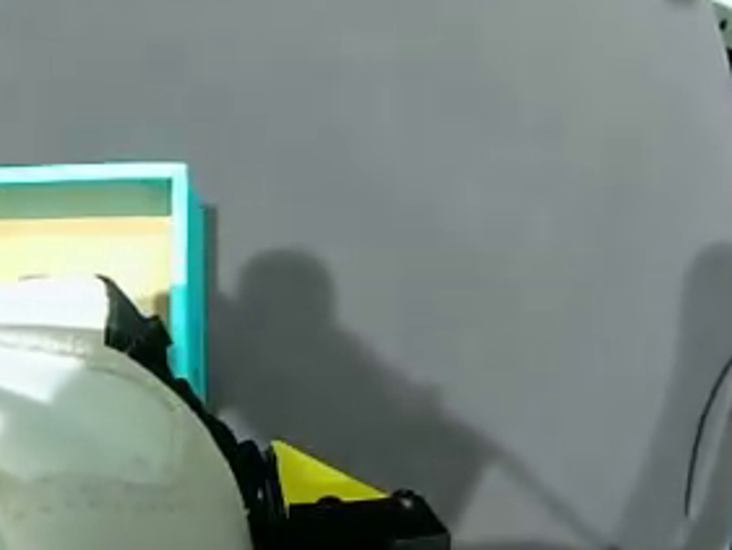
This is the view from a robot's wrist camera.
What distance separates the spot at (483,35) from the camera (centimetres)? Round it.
That's 46 cm.
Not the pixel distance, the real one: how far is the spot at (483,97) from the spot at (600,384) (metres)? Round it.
Roughly 0.28 m.
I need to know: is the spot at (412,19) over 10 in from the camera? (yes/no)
Yes.
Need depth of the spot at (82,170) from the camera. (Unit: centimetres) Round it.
Close to 25 cm.
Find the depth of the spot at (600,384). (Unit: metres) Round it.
The camera is 0.48 m from the spot at (600,384).
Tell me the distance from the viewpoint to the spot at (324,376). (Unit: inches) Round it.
17 in.
